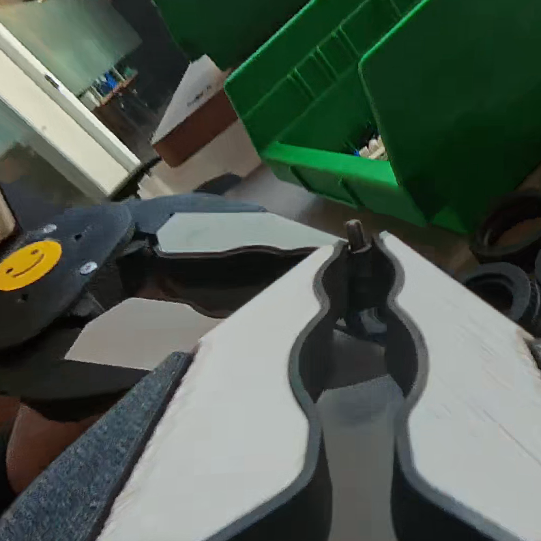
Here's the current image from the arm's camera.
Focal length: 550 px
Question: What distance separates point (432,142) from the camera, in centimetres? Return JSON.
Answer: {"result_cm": 22.9}

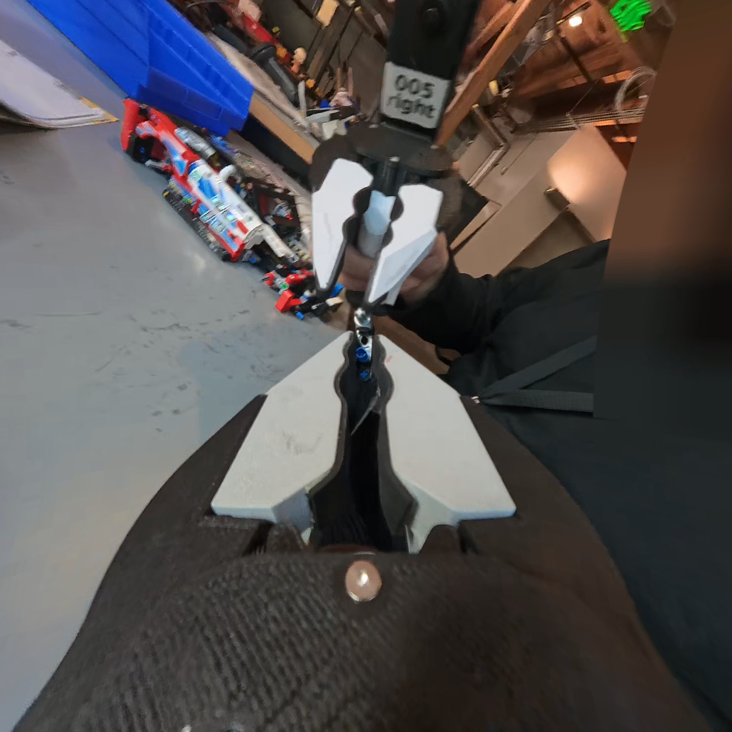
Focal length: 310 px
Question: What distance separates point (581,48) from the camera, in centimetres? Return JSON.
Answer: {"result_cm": 371.7}

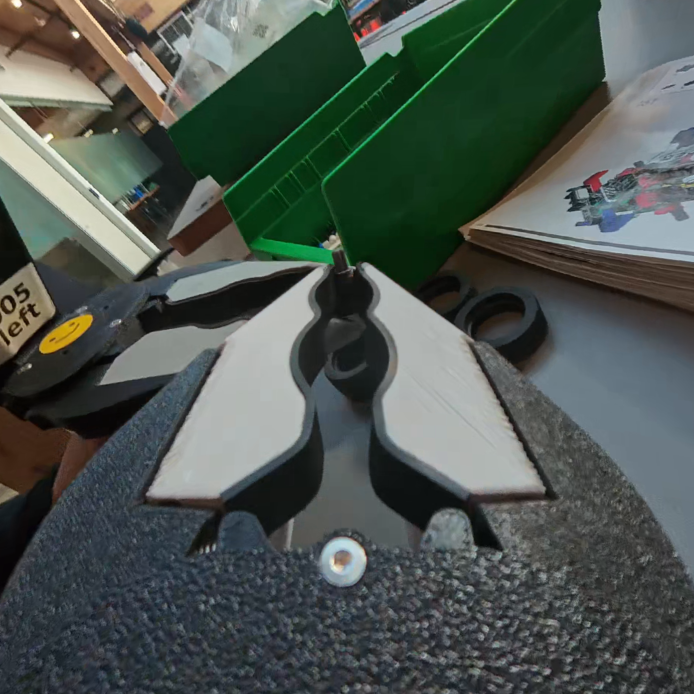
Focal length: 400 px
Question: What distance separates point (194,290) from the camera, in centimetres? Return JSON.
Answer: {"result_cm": 18.5}

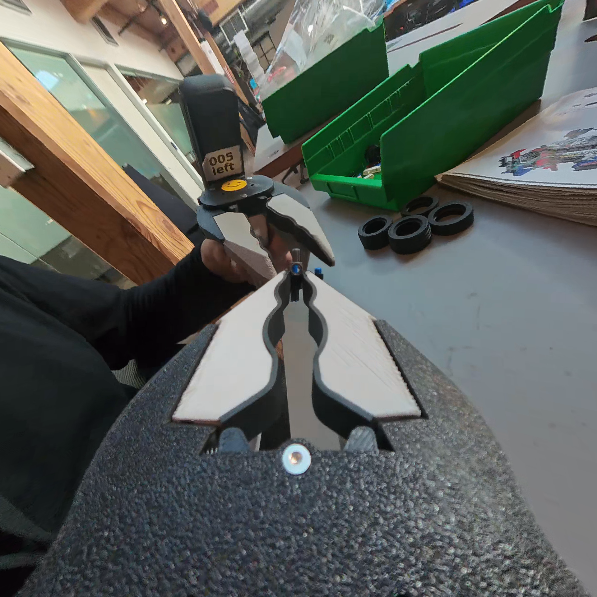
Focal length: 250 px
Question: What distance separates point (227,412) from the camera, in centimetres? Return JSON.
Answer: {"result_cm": 6.4}

